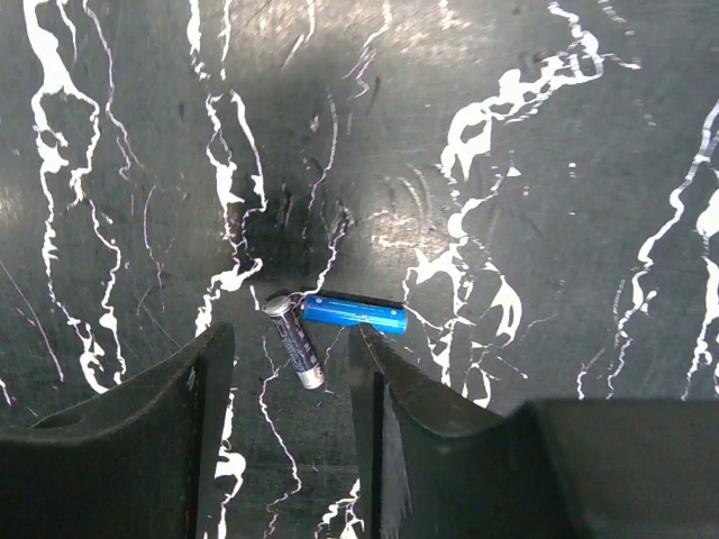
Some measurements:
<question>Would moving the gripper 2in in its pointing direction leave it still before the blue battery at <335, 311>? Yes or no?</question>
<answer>no</answer>
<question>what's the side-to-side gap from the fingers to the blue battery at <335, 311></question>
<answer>right 17mm</answer>
